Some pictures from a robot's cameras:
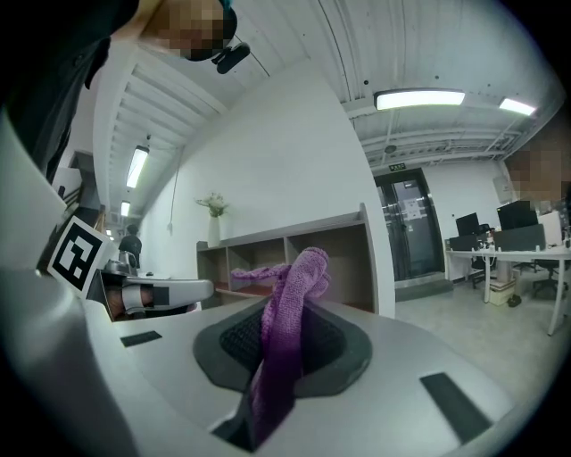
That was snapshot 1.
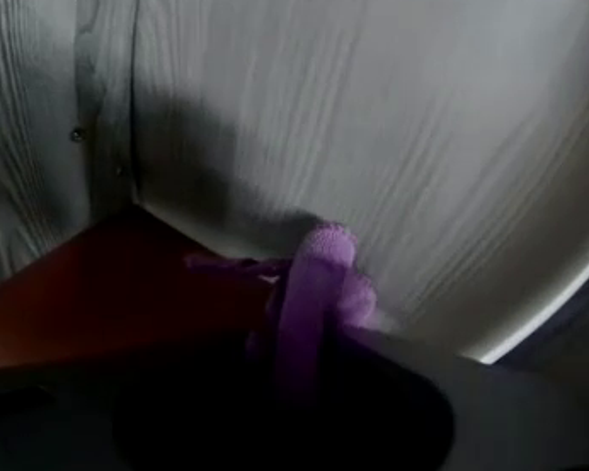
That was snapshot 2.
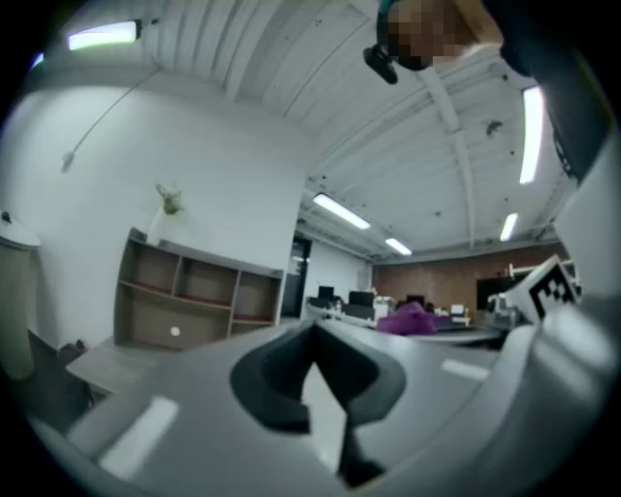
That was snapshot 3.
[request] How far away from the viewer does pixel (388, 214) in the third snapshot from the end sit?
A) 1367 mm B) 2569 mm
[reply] B
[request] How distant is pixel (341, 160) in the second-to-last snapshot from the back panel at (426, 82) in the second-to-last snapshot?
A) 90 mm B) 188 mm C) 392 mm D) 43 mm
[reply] D
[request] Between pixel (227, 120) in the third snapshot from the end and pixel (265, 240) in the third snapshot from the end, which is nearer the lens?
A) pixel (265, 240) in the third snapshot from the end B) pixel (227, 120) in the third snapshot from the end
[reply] A
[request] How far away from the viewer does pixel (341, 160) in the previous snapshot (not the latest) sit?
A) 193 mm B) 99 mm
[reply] B
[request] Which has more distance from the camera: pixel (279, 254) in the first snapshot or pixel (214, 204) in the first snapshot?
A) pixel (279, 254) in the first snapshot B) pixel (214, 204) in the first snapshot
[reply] B
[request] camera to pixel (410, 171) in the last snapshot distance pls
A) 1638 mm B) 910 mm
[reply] A
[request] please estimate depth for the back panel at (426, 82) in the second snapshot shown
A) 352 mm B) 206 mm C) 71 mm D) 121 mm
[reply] C
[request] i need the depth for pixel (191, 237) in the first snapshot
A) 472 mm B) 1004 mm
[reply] B
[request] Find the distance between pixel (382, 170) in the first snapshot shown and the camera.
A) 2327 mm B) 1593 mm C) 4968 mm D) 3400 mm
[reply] A
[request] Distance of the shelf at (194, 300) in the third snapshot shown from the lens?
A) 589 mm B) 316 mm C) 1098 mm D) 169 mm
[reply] A
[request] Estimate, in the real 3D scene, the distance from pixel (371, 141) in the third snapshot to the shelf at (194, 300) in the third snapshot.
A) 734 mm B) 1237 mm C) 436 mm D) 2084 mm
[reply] D
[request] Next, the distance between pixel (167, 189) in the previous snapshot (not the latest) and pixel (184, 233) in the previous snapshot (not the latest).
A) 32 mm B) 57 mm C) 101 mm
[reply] A
